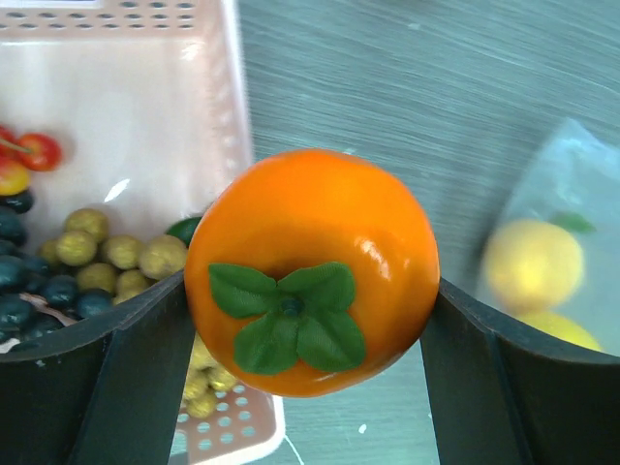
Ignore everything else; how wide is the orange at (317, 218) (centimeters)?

Just about 8.0 cm.

